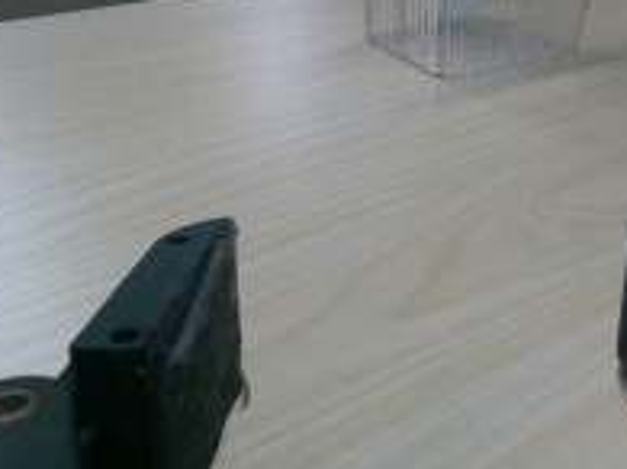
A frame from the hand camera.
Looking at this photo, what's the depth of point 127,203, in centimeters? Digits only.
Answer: 34.3
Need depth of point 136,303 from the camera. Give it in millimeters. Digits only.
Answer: 78
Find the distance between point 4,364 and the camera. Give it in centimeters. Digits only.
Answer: 26.3
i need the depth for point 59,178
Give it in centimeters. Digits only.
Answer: 39.9
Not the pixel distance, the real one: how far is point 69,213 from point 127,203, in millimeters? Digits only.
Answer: 33
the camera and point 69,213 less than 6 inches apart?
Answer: no
